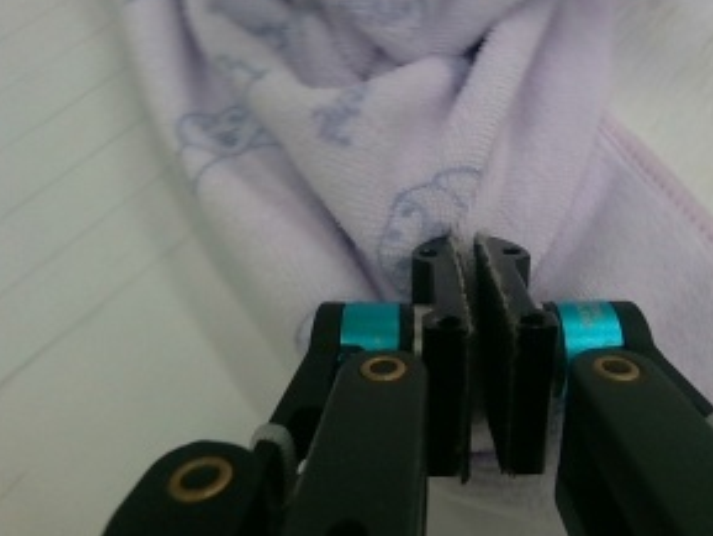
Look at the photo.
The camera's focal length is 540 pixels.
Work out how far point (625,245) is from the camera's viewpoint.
Somewhere near 9.6 cm.
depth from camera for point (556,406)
Close to 7.9 cm.
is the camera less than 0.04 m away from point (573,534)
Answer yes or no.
No
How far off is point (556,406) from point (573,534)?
roughly 1.8 cm
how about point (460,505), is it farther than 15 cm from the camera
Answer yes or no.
No
